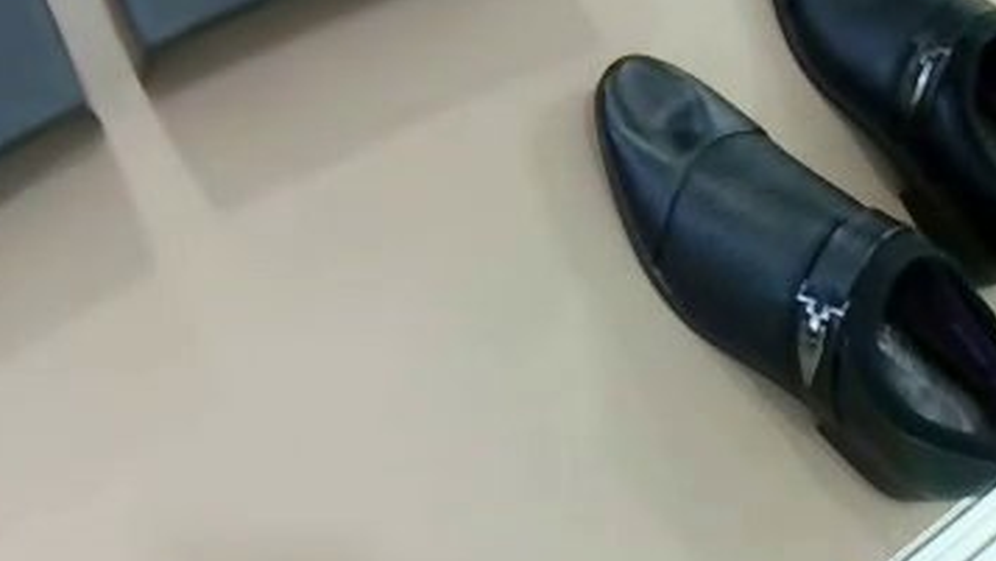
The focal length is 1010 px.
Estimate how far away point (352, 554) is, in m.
0.434
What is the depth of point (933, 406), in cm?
46.2
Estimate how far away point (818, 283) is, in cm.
43.1
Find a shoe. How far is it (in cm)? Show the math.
Position in the image: (788, 274)
Opposite edges: (735, 358), (864, 207)
Size in pixels = sqrt((864 - 735)^2 + (358 - 207)^2) = 199 px
True size ≈ 9.5 cm
Distance = focal length * true size / size in pixels = 1010 * 9.5 / 199 = 48.2 cm
